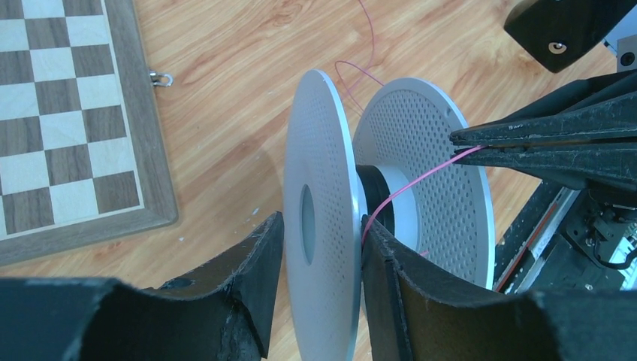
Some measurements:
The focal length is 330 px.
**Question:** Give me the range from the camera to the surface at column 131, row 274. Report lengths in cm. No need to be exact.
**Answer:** 27 centimeters

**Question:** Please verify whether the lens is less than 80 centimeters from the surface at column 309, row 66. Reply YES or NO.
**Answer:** YES

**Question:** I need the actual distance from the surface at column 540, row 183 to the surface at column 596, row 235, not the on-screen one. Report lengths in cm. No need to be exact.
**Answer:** 9 centimeters

